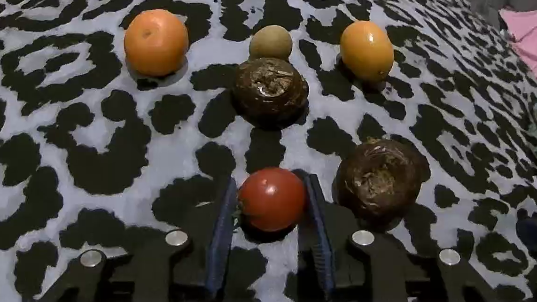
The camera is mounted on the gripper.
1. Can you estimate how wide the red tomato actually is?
2.6 cm
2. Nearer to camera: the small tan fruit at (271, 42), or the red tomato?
the red tomato
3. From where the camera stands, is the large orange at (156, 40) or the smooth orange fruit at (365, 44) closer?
the large orange
